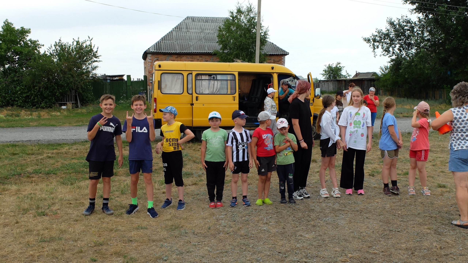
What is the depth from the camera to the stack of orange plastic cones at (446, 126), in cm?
448.4
